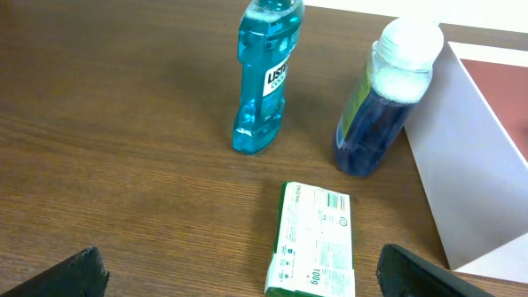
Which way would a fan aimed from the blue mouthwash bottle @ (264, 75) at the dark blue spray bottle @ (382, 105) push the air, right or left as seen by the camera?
right
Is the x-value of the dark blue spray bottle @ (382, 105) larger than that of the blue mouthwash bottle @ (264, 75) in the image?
yes
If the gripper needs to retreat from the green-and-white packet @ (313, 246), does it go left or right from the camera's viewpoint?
left
